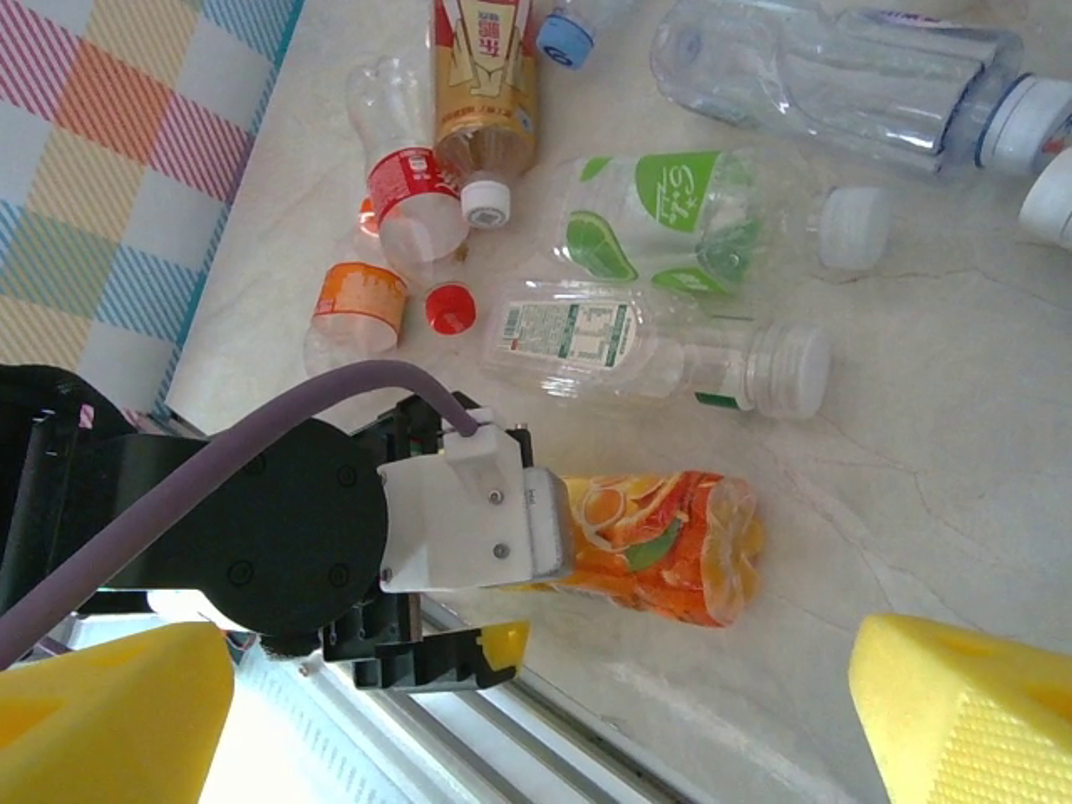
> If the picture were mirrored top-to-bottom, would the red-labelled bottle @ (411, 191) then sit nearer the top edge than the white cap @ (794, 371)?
no
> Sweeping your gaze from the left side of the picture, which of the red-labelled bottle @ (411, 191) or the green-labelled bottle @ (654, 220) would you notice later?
the green-labelled bottle
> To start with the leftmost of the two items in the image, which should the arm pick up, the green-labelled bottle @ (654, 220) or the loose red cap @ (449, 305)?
the loose red cap
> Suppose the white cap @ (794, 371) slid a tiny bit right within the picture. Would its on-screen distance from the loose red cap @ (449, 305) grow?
yes
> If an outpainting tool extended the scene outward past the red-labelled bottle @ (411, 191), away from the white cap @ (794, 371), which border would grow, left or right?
left
